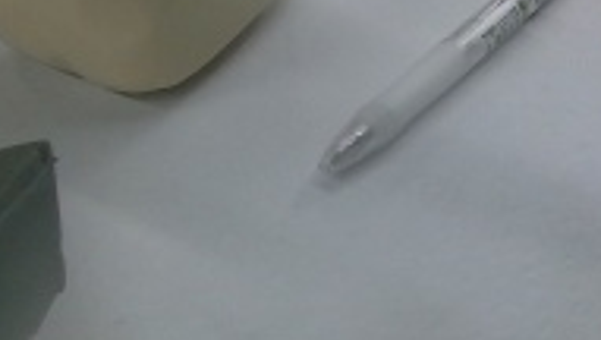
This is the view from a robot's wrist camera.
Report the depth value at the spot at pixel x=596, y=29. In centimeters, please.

20.4 centimeters

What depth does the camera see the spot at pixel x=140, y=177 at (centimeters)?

18.0 centimeters

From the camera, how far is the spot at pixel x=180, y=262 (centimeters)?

16.1 centimeters

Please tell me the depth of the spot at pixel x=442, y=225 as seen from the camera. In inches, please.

6.4 inches

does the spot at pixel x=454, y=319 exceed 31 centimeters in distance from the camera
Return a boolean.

false

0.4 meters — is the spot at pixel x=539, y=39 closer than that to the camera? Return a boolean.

true

